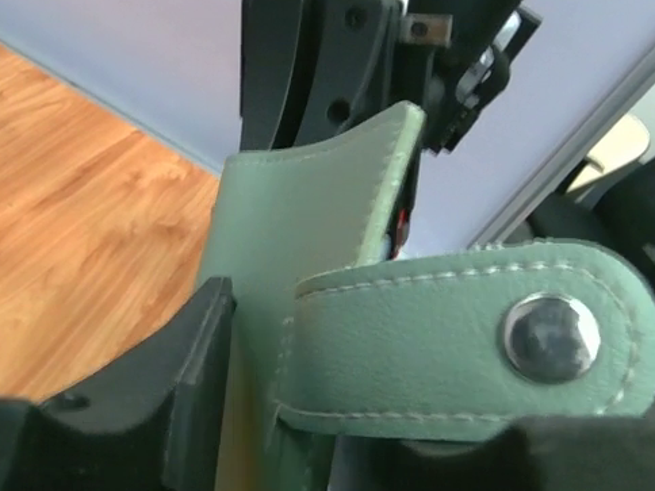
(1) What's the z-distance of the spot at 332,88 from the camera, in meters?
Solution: 0.198 meters, roughly.
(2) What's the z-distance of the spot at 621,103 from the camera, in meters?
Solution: 0.788 meters, roughly.
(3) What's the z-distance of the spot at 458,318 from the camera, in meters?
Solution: 0.071 meters, roughly.
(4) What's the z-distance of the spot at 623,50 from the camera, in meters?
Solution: 0.765 meters, roughly.
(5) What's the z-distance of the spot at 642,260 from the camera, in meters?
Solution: 2.445 meters, roughly.
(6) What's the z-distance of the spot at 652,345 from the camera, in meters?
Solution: 0.065 meters, roughly.
